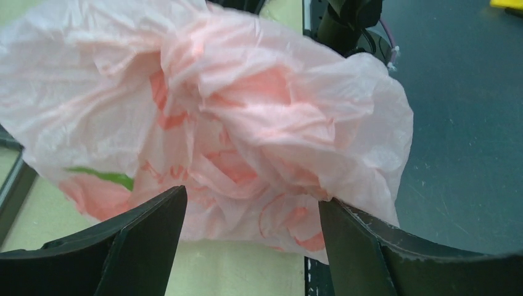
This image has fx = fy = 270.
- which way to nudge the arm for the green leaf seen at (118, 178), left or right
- Left.
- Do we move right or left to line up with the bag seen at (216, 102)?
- Left.
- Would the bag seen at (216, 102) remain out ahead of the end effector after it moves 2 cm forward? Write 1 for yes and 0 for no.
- 0
